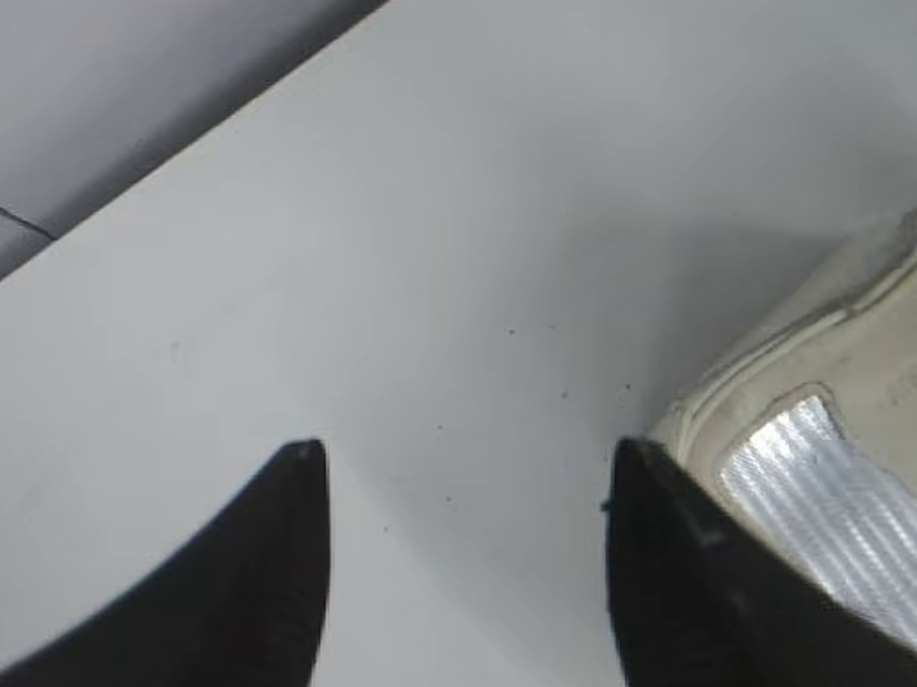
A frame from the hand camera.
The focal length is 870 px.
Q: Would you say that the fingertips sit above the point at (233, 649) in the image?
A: Yes.
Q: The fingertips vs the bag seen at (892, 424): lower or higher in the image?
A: Lower.
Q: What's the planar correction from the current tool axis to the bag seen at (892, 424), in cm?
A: Right: 13.2 centimetres, down: 6.5 centimetres.
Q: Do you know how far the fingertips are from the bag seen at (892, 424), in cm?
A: 20.1 centimetres.
